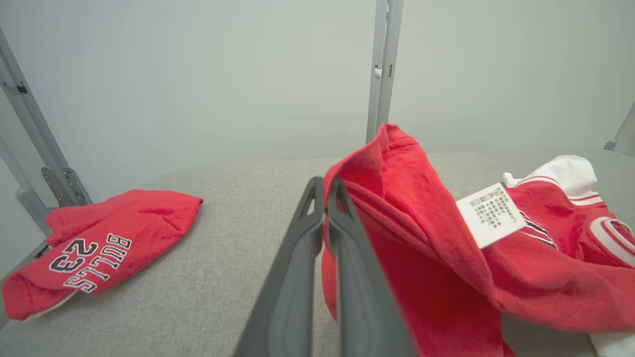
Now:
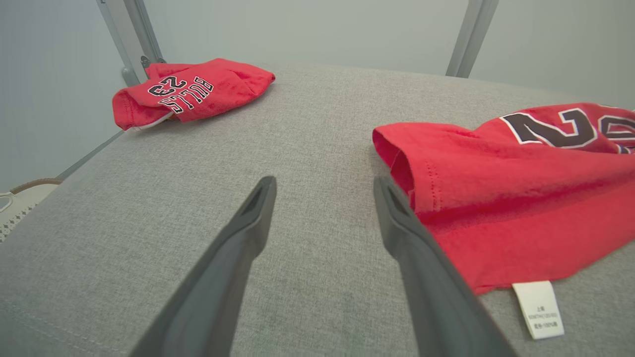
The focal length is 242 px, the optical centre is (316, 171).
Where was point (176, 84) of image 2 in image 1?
[85, 250]
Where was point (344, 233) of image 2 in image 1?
out of view
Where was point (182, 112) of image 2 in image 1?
[95, 288]
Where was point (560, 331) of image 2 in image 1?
out of view
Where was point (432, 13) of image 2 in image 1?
[341, 96]
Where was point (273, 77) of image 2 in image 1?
[200, 201]
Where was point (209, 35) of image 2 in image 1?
[124, 137]
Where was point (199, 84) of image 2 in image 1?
[114, 244]
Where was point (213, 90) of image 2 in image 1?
[131, 246]
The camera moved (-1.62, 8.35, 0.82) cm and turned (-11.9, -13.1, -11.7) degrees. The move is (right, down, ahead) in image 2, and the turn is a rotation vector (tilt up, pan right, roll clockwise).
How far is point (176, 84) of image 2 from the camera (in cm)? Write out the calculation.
In image 1: (85, 250)
Lens distortion: too large to triangulate
Estimated depth: about 27.7 cm
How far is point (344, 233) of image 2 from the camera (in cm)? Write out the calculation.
In image 1: out of view, so can't triangulate
Estimated depth: about 18.5 cm
